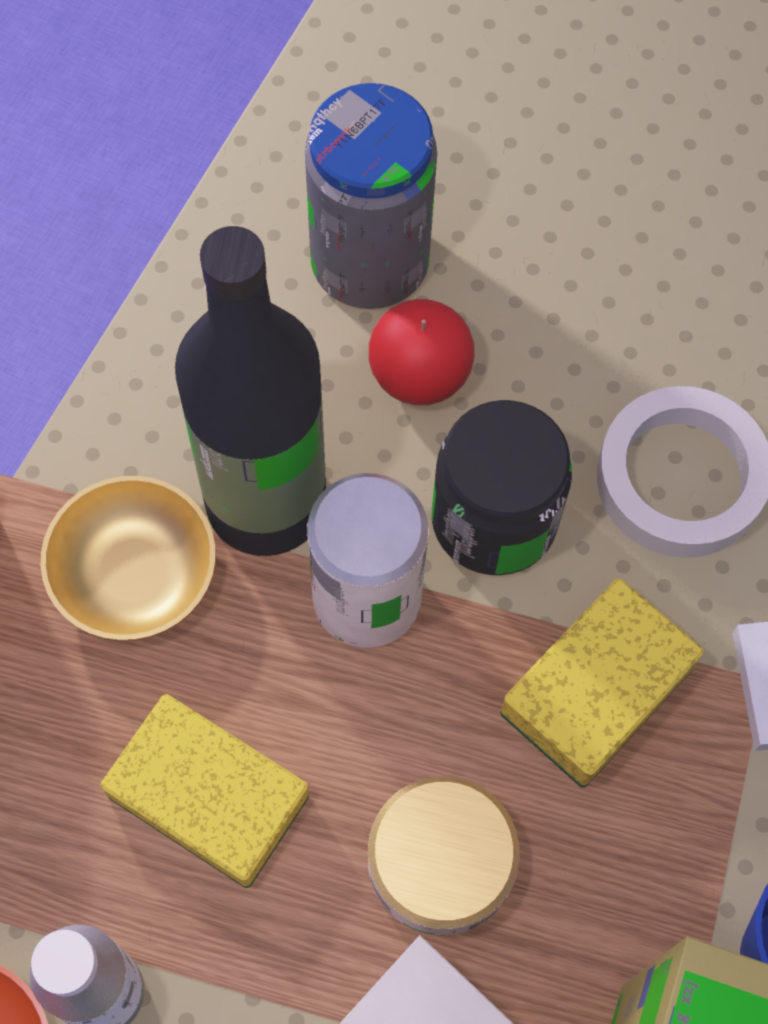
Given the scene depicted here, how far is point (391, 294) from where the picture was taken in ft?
3.601

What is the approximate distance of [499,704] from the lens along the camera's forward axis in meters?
1.020

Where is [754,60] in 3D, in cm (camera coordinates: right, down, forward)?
(25.8, -31.5, 119.3)

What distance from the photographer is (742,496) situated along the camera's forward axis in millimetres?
1046

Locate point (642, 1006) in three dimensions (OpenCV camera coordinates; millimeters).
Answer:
(127, 244, 843)

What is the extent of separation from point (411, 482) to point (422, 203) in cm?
17.4

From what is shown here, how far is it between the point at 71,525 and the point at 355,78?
380 millimetres

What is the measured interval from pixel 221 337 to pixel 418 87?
16.38 inches

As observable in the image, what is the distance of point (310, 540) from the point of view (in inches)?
36.61

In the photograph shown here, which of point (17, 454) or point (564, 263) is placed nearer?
point (564, 263)

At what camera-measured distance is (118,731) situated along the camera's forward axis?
1011mm

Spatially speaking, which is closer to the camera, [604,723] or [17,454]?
[604,723]

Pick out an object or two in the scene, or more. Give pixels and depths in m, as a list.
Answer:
- bottle [251,403]: 0.866 m
- sponge [206,790]: 0.969 m

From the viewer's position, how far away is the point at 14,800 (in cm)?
99.5

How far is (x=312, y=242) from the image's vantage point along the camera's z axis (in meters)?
1.081

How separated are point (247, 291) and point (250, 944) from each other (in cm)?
38.8

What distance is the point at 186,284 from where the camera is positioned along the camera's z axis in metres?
1.122

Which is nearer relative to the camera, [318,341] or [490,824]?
[490,824]
